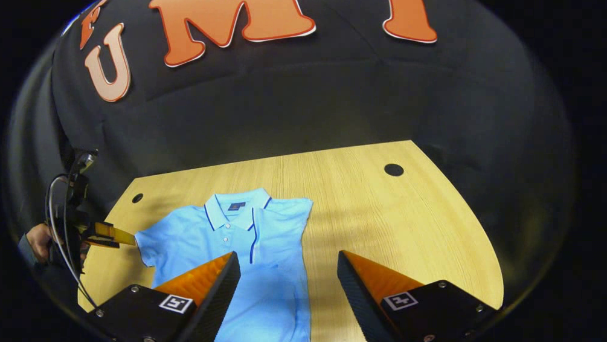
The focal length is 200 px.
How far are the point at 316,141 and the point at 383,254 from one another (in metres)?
0.369

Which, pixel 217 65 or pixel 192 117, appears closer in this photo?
pixel 217 65

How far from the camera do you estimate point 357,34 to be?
0.964ft

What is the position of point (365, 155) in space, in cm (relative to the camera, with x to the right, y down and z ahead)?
(17.4, -4.9, 51.9)

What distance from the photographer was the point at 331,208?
0.385 m

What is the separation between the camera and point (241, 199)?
1.414 ft

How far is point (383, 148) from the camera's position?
1.759 ft

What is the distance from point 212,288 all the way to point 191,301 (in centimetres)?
2.3

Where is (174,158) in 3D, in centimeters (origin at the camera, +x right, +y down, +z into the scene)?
(-42.5, -5.2, 53.7)

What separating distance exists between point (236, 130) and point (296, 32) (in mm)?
319

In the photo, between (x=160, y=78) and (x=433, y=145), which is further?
(x=433, y=145)

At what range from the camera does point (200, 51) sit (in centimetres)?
29.6

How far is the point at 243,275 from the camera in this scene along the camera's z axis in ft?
0.885

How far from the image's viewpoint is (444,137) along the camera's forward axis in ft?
1.659

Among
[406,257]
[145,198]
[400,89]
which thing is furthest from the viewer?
[145,198]

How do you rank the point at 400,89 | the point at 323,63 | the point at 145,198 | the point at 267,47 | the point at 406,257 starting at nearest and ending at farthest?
the point at 406,257 → the point at 267,47 → the point at 323,63 → the point at 400,89 → the point at 145,198

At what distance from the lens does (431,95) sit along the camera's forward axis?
0.397 meters

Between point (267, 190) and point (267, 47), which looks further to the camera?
point (267, 190)

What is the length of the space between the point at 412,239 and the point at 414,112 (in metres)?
0.373

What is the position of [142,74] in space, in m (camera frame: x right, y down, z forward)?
(-0.403, -0.290, 0.303)

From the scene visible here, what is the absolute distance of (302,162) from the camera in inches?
20.92

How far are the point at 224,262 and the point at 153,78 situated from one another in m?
0.508

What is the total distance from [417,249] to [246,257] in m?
0.305
